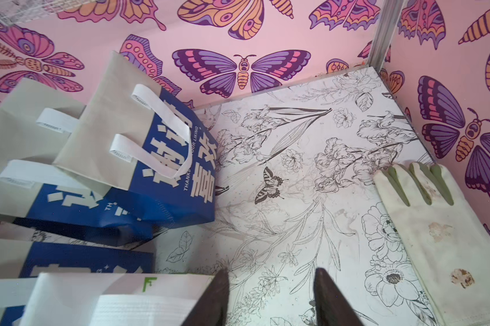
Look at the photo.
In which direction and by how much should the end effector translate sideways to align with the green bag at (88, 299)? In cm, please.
The lateral offset of the green bag at (88, 299) from the gripper fingertips is 16.3 centimeters to the left.
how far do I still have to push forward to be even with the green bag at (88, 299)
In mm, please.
Looking down the gripper's axis, the fingertips are behind the green bag at (88, 299) by 43 millimeters.
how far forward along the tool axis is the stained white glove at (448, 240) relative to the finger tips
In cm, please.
Moving straight along its axis, the tool tip reaches the level of the stained white glove at (448, 240) after 19.0 centimeters.
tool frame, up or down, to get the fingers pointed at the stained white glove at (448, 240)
In the gripper frame, pointing straight at the stained white glove at (448, 240) requires the gripper to move down.
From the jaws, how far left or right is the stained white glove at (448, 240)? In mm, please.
With respect to the gripper tips, the lateral displacement of the stained white glove at (448, 240) is 305 millimeters to the right.
